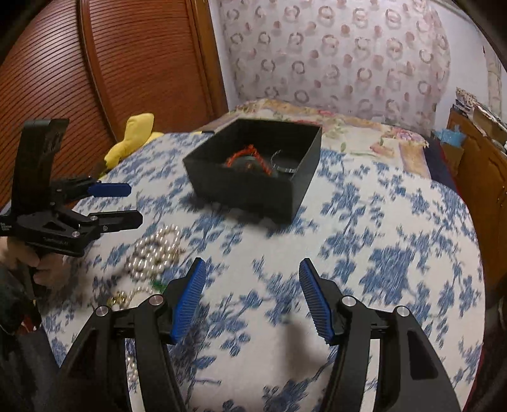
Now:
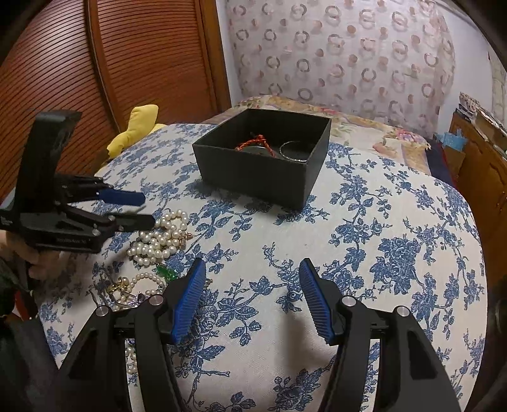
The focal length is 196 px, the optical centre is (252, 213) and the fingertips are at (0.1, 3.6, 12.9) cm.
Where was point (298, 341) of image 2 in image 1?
[285, 353]
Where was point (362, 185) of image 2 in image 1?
[354, 193]
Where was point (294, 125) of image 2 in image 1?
[284, 133]
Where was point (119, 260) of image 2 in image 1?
[117, 274]
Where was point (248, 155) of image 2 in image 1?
[238, 168]
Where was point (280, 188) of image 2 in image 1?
[269, 202]
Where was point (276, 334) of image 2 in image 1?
[265, 345]
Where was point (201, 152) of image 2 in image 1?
[191, 166]
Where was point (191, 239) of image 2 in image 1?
[184, 254]
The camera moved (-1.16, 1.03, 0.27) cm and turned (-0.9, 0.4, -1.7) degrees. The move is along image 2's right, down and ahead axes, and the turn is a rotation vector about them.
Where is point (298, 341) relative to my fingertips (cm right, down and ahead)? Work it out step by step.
Match in image 1: (285, 353)
Lens distortion: too large to triangulate
Estimated depth ≈ 11.3 cm
Right of the camera ≈ 3.2 cm
Down from the camera ≈ 9.0 cm
Offset = (right, down, depth) - fingertips = (3.2, 9.0, 11.3) - (0.1, 3.6, 12.9) = (3.1, 5.4, -1.6) cm
Would the fingertips close on that exact spot? no
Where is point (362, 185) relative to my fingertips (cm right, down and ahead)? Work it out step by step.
Match in image 1: (354, 193)
Lens distortion: too large to triangulate
Estimated depth ≈ 21.2 cm
Right of the camera ≈ 13.5 cm
Down from the camera ≈ -3.4 cm
Offset = (right, down, depth) - fingertips = (13.5, -3.4, 21.2) - (0.1, 3.6, 12.9) = (13.4, -7.0, 8.3) cm
Would the fingertips close on that exact spot? no
